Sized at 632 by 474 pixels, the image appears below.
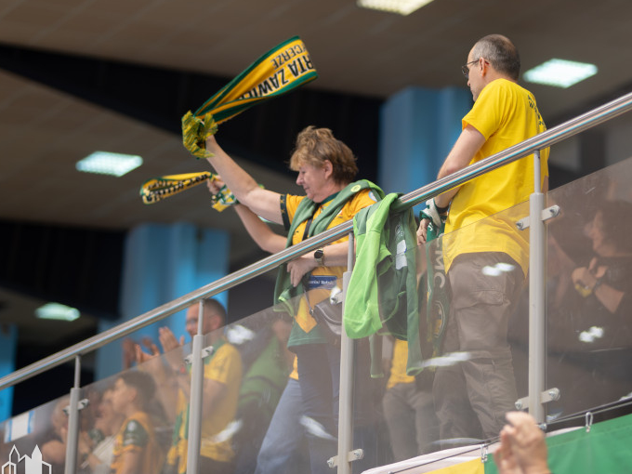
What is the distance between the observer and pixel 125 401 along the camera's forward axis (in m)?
12.4

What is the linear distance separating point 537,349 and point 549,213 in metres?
0.45

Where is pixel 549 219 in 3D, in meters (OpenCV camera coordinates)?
(0.76, -0.06, 8.17)

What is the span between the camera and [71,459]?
13.1 meters

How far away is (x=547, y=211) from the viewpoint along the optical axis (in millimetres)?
8183

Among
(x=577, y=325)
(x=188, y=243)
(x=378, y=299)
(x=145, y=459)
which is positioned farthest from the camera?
(x=188, y=243)

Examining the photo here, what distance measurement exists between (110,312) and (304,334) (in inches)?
1028

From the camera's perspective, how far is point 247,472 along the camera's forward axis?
1072cm

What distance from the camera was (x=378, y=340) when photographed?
30.8ft

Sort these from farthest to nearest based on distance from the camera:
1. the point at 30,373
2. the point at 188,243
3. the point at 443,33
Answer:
the point at 188,243, the point at 443,33, the point at 30,373

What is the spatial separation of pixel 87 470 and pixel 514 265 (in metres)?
4.91

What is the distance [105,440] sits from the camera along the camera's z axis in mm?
12618

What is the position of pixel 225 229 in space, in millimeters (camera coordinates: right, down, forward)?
(-1250, -109, 34900)

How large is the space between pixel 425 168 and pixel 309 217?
47.3 feet

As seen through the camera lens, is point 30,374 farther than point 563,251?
Yes

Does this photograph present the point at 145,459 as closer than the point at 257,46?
Yes

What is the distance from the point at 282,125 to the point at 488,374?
18.9 meters

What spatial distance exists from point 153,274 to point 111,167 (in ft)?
10.9

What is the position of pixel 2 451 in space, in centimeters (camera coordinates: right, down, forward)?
(-178, 121, 1437)

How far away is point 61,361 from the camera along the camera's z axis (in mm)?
13642

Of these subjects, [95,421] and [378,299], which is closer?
[378,299]

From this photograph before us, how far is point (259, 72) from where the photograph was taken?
41.1 ft

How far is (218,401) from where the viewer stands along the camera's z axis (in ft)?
36.6
